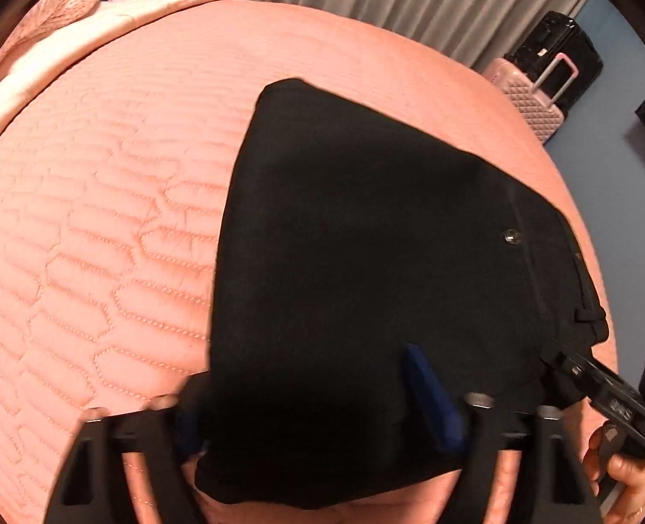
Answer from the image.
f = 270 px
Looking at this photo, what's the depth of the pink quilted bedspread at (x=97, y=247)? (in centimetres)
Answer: 11.5 centimetres
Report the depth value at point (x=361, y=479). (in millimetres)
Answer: 92 millimetres
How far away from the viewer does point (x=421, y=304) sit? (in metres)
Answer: 0.142 metres
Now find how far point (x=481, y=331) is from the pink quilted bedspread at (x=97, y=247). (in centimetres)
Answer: 24.6 centimetres
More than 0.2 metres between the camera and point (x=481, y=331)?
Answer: no
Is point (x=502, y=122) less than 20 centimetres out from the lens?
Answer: no
